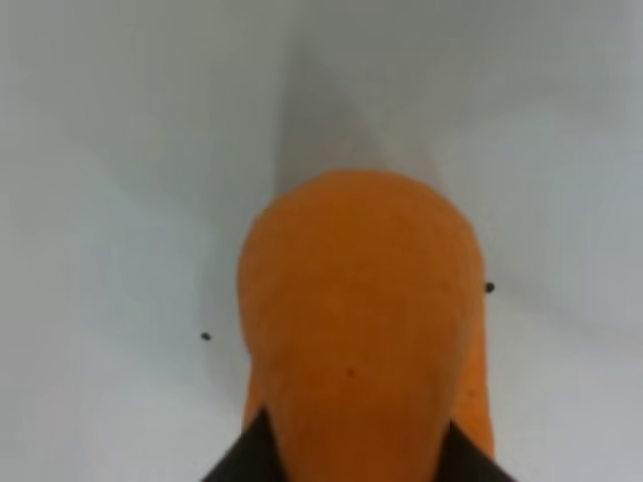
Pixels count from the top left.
Prompt: For this image, determine the depth of the surface at column 9, row 367. No need to be exact.
Response: 17 centimetres

Prompt: For this image, determine the depth of the surface at column 44, row 289. No need to be exact.
Response: 16 centimetres

Prompt: For this image, determine the depth of the surface at column 388, row 56. No need to be exact.
Response: 14 centimetres

Prompt: For this image, determine the depth of the surface at column 438, row 172. No need to be exact.
Response: 15 centimetres

Prompt: For this image, determine the depth of the surface at column 475, row 162. No need to be exact.
Response: 15 centimetres

Prompt: For this image, determine the depth of the surface at column 393, row 73. No need to be exact.
Response: 14 centimetres

Prompt: Report the depth value at the surface at column 183, row 257. No need to be exact.
Response: 16 centimetres

